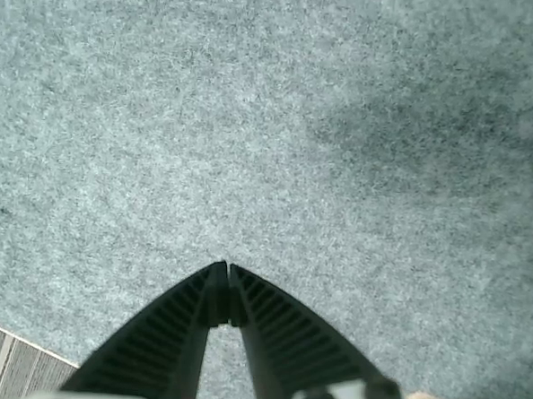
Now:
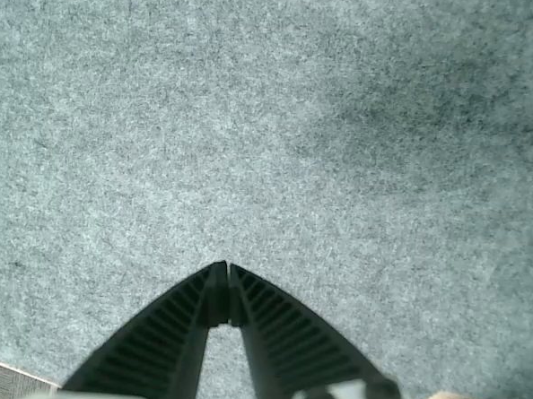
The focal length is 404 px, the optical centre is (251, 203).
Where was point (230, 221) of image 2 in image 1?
[237, 197]
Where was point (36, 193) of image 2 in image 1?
[35, 138]
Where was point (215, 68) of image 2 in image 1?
[247, 36]
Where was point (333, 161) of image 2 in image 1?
[351, 151]
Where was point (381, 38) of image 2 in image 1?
[421, 33]
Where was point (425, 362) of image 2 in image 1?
[409, 362]
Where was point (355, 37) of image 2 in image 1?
[396, 27]
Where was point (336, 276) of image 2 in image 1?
[335, 267]
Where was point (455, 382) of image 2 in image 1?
[433, 384]
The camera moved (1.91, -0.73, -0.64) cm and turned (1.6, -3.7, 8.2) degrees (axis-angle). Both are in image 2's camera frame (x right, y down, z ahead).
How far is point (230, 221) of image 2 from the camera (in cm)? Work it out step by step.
In image 1: (237, 197)
Lens distortion: small
Corrected for the turn = (237, 197) rotated by (-1.6, 3.7, -8.2) degrees = (263, 208)
Parallax in x = 263 - 230 = 33 px
Pixels from centre = 263 - 251 = 12 px
Depth = (focal length · move right - pixels from centre · move ahead) / parallax = (404 · 1.91 - 12 · (-0.64)) / 33 = (771.64 - (-7.68)) / 33 = 779.32 / 33 = 23.6 cm
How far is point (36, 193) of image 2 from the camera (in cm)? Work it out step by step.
In image 1: (35, 138)
Lens distortion: small
Corrected for the turn = (35, 138) rotated by (-1.6, 3.7, -8.2) degrees = (62, 180)
Parallax in x = 62 - 36 = 26 px
Pixels from centre = 62 - 251 = -189 px
Depth = (focal length · move right - pixels from centre · move ahead) / parallax = (404 · 1.91 - (-189) · (-0.64)) / 26 = (771.64 - 120.96) / 26 = 650.68 / 26 = 25.0 cm
